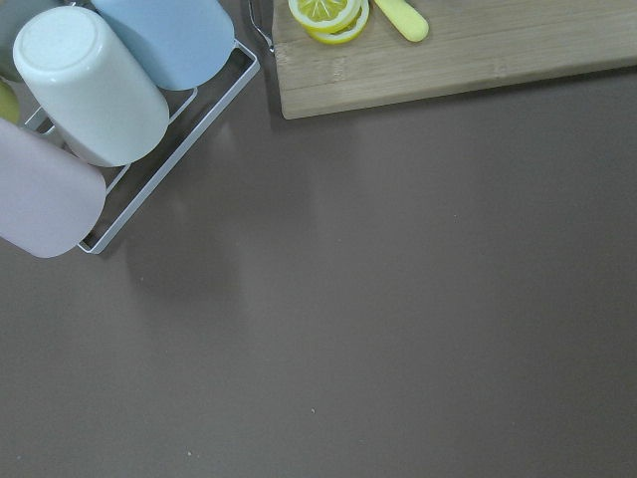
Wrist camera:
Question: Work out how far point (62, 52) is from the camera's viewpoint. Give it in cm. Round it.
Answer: 26 centimetres

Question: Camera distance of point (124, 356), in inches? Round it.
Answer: 16 inches

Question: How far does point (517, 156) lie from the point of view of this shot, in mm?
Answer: 393 millimetres

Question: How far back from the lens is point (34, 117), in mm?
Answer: 429 millimetres

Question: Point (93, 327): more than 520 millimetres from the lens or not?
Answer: no

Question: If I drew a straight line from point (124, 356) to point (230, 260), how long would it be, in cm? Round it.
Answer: 12 centimetres

